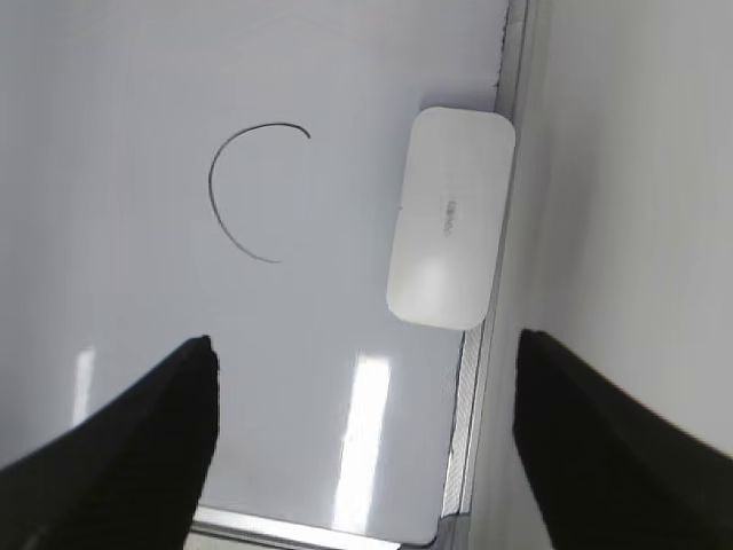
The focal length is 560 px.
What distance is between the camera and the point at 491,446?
362 millimetres

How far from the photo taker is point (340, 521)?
363 millimetres

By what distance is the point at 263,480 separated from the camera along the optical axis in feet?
1.213

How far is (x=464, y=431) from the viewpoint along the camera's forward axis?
13.98 inches

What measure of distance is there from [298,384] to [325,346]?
0.031 m

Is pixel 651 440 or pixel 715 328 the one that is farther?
pixel 715 328

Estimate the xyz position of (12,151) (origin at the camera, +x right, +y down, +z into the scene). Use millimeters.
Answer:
(-247, -71, 392)

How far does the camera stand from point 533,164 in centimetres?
35.8

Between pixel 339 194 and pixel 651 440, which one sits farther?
pixel 339 194

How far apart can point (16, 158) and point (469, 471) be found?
369mm

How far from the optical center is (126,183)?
0.381 m

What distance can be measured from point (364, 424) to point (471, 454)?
0.070 meters

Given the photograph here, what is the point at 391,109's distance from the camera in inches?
14.22

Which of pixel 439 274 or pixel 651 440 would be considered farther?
pixel 439 274

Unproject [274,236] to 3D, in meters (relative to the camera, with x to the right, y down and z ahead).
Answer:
(-0.063, -0.011, 0.370)

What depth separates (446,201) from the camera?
34.2cm

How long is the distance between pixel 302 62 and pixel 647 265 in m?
0.247

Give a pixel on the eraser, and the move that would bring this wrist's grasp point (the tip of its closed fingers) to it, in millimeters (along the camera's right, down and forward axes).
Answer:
[449,219], offset (50, -46, 220)
